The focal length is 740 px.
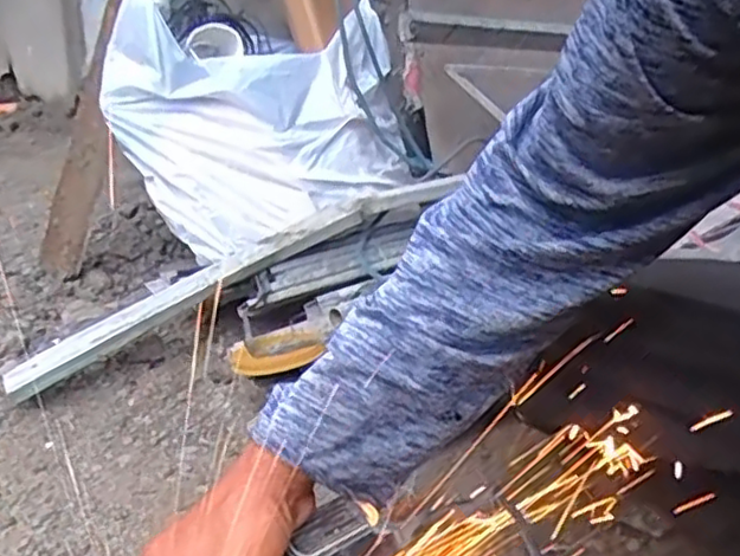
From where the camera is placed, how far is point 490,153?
0.436 meters

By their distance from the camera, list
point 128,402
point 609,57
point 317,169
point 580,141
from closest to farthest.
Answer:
1. point 609,57
2. point 580,141
3. point 128,402
4. point 317,169

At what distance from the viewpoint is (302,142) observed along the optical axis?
3.330ft

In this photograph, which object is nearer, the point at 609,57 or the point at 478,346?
the point at 609,57

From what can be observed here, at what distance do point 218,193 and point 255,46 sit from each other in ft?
0.770

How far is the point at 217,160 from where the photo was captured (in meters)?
0.971

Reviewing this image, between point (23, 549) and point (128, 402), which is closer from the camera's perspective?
point (23, 549)

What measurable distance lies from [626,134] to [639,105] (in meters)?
0.017

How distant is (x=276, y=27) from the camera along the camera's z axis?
107.8 cm

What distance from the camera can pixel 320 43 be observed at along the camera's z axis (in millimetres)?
1030

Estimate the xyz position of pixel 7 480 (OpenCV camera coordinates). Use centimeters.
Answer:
(-38.3, 21.5, 75.0)

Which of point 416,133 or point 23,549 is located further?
point 416,133

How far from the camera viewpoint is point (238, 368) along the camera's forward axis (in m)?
0.815

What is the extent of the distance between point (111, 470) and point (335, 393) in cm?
45.2

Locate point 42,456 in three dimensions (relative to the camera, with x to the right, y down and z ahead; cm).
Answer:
(-36.5, 19.8, 79.3)

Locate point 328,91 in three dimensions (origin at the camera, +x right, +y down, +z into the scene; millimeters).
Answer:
(-58, -260, 1034)

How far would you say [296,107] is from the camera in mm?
1010

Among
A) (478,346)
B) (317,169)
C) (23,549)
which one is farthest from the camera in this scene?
(317,169)

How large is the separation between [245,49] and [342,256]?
12.76 inches

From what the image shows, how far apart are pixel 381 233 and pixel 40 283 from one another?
542 millimetres

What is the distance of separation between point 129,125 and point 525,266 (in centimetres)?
67.9

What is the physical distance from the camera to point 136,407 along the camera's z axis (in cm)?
87.0

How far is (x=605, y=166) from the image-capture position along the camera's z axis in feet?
1.304
